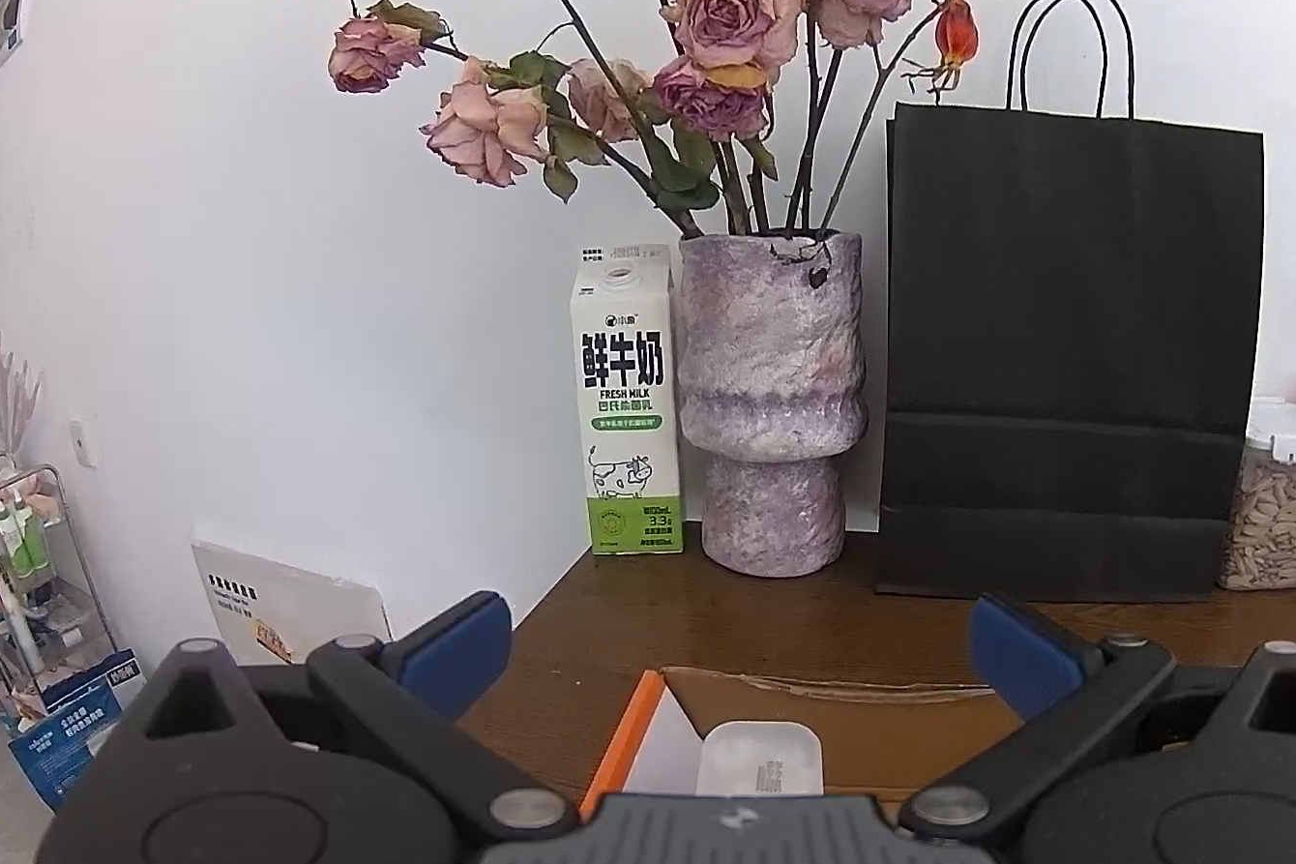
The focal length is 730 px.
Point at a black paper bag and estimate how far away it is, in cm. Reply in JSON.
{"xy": [1072, 362], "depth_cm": 43.3}
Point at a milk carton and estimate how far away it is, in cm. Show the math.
Position in the image: (624, 406)
Opposite edges: (619, 247), (632, 554)
Size in the image = √((632 - 619)² + (554 - 247)²) = 307 px
Physical size ≈ 23.6 cm
Distance from the camera = focal length · physical size / size in the image = 730 · 23.6 / 307 = 56.1 cm
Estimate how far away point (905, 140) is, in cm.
43.0
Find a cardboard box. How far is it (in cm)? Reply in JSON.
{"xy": [844, 729], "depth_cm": 29.3}
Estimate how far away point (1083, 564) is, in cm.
45.7
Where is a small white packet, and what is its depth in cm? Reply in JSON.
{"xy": [760, 758], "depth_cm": 22.8}
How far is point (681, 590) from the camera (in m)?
0.51
